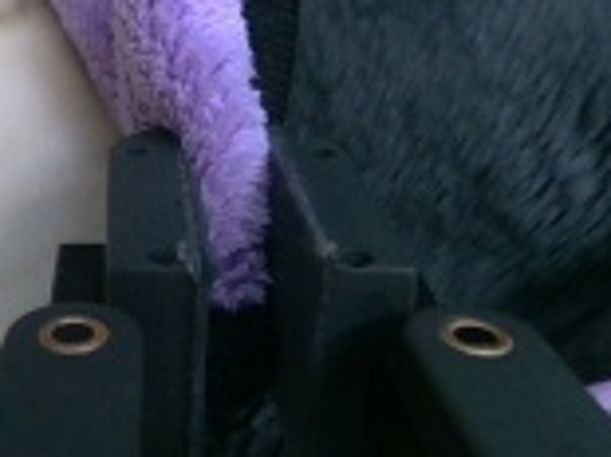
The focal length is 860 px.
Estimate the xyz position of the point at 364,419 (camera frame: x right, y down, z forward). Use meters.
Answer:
(0.005, 0.017, 0.081)

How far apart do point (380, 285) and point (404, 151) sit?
0.07m

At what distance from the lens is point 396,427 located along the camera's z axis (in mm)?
77

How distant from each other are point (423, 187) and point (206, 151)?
5.2 cm

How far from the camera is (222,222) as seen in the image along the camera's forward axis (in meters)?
0.10

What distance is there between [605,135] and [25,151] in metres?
0.10

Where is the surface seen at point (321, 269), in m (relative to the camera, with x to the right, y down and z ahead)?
(0.001, 0.004, 0.078)

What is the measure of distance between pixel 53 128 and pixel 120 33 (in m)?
0.03

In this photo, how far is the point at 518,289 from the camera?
0.14 m

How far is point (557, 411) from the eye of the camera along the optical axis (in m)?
0.07

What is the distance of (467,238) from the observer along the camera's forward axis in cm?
13.9

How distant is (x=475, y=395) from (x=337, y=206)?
0.03m

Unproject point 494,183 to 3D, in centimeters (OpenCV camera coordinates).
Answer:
(2.9, -0.8, 14.3)

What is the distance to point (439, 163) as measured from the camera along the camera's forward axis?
0.14 meters

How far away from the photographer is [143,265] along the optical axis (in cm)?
7.6

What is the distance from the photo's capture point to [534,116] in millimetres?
151

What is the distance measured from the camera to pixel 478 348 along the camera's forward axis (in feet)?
0.24
